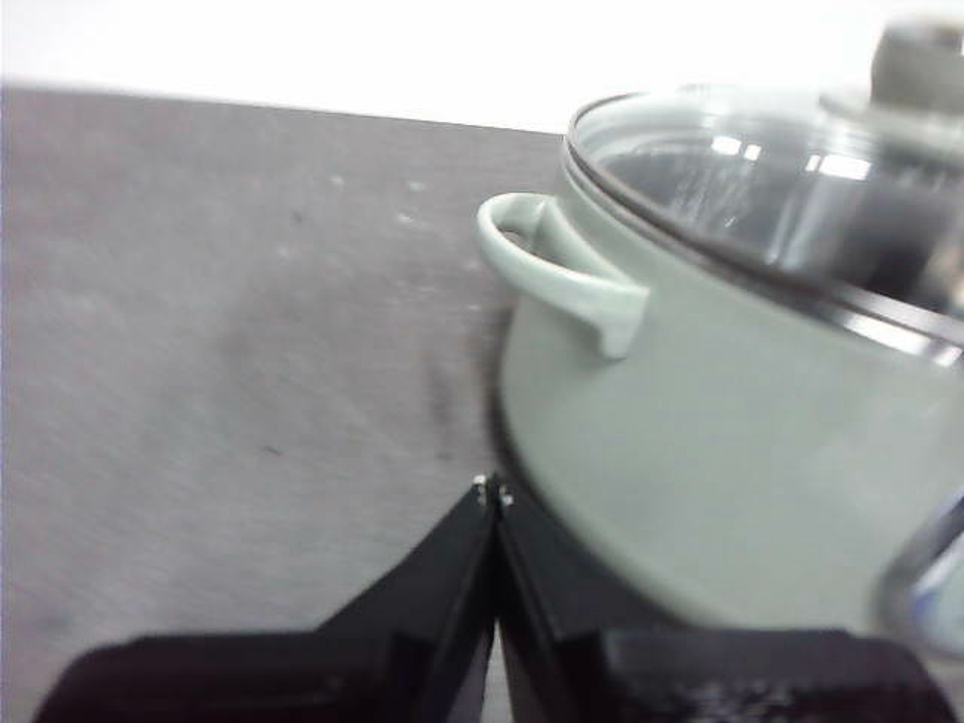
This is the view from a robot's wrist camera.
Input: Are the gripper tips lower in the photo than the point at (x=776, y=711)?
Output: No.
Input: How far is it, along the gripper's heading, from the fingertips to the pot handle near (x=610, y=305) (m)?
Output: Approximately 0.076 metres.
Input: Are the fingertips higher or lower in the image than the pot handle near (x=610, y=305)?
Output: Lower.
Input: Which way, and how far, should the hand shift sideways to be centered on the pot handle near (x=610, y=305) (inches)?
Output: Right 1.3 inches.
